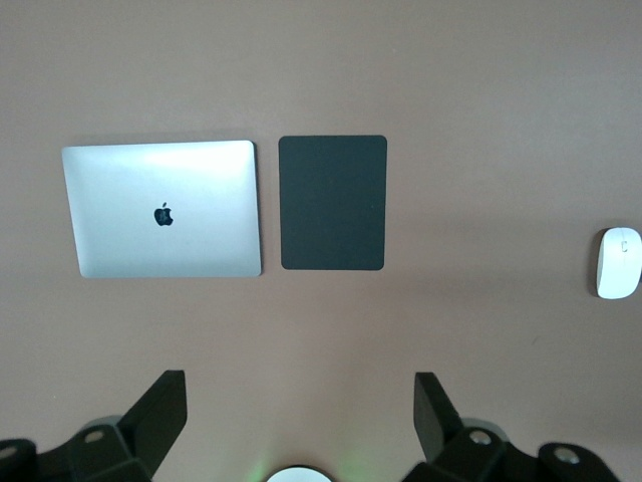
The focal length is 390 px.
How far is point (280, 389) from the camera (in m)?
0.675
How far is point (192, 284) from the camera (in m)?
0.642
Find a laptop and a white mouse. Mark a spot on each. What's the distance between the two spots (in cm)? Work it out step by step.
Laptop: pixel (162, 210), depth ≈ 61.2 cm
White mouse: pixel (620, 248), depth ≈ 57.7 cm
Difference in the image plane ≈ 70.3 cm
Depth difference = 61.2 − 57.7 = 3.5 cm
Total distance = √(difference in the image plane² + depth difference²) = √(70.3² + 3.5²) = 70.4 cm
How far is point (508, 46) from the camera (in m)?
0.548
